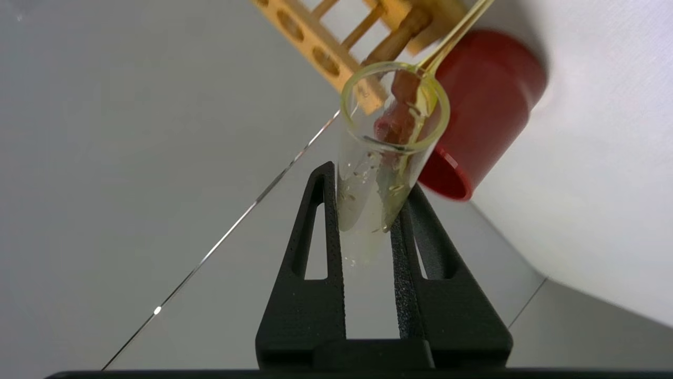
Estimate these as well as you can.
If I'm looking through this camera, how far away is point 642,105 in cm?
18.6 cm
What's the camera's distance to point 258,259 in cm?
43.3 cm
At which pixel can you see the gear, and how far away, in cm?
I don't see any gear in this image.
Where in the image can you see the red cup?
481,113
